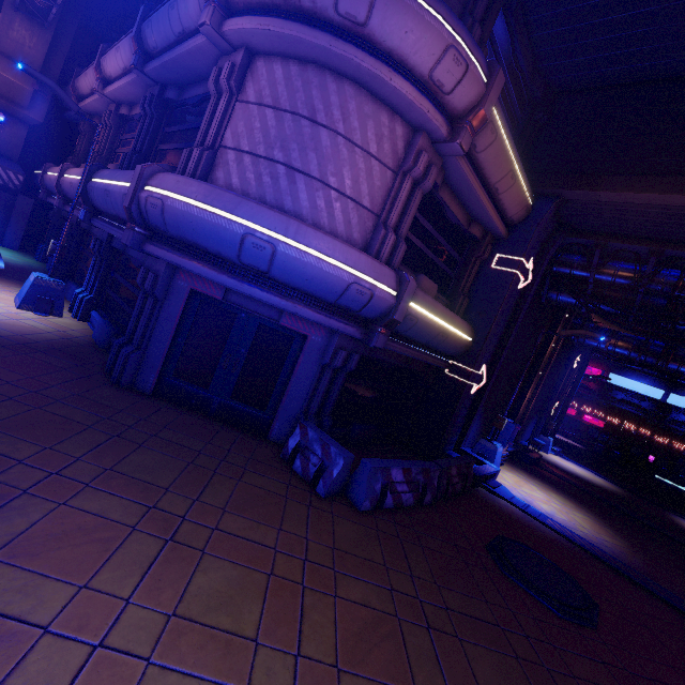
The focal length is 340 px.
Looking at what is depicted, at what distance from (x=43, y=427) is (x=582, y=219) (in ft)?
49.2

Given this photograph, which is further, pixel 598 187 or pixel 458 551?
pixel 598 187

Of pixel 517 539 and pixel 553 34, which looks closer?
pixel 517 539

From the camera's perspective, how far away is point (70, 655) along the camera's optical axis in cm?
276

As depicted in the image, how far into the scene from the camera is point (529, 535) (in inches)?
343

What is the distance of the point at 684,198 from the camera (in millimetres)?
8492

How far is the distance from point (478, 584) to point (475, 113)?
9.03 meters

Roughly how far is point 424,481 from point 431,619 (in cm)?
334

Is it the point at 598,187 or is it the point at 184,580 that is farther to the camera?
the point at 598,187

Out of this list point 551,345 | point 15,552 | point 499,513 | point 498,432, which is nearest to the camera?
point 15,552

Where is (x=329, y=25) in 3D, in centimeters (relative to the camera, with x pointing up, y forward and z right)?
(577, 623, -24)

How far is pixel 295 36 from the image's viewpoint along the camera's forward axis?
625cm

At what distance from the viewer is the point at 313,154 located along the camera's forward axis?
689cm

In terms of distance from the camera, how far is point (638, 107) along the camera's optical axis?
9.59 metres

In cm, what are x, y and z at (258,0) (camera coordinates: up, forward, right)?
(642, 643, -158)

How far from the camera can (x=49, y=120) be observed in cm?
1955

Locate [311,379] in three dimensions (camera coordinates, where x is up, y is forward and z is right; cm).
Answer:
(-86, 795, -71)

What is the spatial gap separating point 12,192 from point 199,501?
21.3 metres

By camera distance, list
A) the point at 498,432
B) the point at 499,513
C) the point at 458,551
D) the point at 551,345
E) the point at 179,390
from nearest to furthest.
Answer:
the point at 458,551
the point at 179,390
the point at 499,513
the point at 498,432
the point at 551,345

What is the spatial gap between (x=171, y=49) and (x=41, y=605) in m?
11.3

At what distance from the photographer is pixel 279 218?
6191 mm

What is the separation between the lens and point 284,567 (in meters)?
4.52

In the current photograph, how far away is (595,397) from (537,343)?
3337 cm
